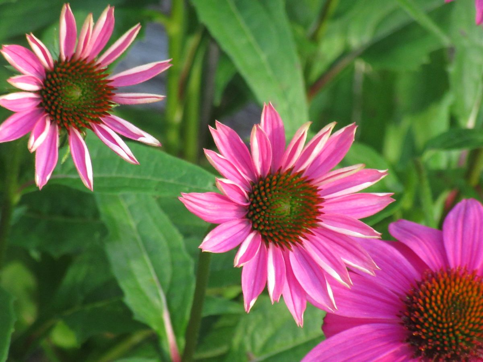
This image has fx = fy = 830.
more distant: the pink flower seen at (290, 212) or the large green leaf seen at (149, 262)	The large green leaf.
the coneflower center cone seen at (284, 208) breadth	0.028 m.
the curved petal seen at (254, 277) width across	0.009 m.
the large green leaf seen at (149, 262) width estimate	0.033 m.
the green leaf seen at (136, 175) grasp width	0.019 m.
